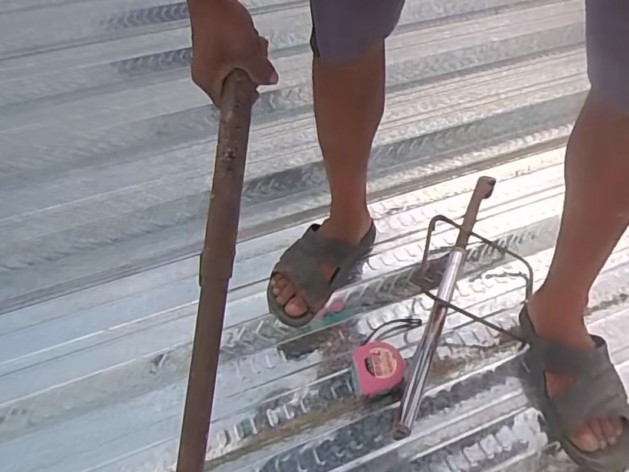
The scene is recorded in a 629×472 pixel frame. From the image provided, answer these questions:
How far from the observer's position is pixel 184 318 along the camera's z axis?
0.79 metres

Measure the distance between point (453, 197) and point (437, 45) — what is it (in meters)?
0.65

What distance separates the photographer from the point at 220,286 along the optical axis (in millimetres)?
474

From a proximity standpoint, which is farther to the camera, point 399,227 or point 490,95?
point 490,95

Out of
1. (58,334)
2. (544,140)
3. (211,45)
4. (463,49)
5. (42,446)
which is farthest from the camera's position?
(463,49)

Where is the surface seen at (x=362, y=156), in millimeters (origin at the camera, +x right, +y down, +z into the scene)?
(72, -118, 693)

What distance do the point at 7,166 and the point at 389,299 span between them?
0.93 metres

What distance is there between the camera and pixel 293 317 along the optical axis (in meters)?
0.76

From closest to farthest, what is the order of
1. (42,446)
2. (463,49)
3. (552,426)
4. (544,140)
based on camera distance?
(552,426) → (42,446) → (544,140) → (463,49)

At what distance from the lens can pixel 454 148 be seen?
115.1 centimetres

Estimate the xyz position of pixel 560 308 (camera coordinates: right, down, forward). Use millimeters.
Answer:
(350, 104, 661)

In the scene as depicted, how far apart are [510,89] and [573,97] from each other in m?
0.16

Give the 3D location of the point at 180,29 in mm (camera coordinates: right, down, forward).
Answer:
(-450, -689, 1555)

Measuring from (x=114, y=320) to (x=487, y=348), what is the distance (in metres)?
0.65

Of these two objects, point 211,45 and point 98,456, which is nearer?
point 211,45

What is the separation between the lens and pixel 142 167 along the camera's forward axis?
1.09 metres

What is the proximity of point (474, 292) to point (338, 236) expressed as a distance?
0.948ft

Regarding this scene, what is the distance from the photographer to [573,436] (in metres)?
0.61

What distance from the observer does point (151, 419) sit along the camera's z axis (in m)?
0.73

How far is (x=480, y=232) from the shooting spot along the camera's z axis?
90.4 cm

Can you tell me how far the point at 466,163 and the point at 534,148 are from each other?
0.596 ft

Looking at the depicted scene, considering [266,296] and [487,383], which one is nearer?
[487,383]

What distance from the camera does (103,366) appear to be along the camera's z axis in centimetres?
76.1
